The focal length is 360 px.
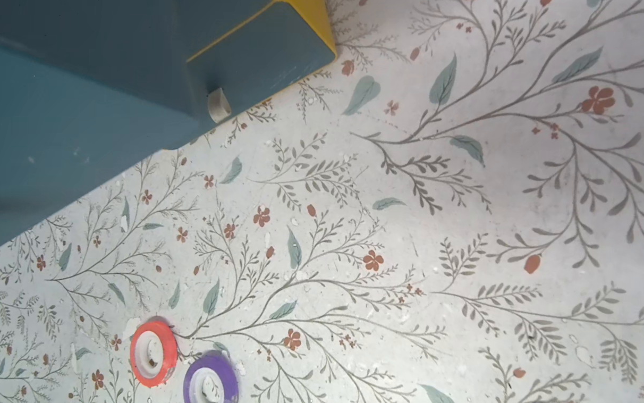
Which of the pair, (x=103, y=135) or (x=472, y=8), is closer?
(x=103, y=135)

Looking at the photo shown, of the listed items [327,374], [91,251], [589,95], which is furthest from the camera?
[91,251]

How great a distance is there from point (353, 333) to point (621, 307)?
16.5 centimetres

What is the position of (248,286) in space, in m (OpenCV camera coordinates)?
(-0.060, 0.068, 0.307)

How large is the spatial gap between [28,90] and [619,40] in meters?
0.266

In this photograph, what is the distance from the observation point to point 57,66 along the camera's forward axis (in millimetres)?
92

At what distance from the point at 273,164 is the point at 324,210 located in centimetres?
6.2

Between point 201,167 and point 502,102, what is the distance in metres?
0.263

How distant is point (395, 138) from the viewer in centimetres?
25.4

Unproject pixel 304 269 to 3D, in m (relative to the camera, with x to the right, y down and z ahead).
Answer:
(-0.012, 0.050, 0.281)

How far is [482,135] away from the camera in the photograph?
0.223 m

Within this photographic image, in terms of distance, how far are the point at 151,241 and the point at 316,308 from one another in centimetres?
19.8

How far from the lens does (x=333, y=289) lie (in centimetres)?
26.6

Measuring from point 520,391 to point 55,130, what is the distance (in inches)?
9.60

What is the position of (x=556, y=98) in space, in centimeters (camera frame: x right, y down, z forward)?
(14.2, -5.8, 20.4)

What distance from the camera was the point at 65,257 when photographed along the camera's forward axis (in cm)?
44.7

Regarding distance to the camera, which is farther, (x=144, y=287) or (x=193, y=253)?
(x=144, y=287)

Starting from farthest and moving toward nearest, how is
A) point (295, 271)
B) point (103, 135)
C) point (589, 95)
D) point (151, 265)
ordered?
point (151, 265), point (295, 271), point (589, 95), point (103, 135)

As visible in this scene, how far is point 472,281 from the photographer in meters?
0.215

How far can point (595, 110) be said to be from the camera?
0.192 m

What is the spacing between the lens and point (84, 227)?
43.4 centimetres

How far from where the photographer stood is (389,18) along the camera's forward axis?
10.53 inches
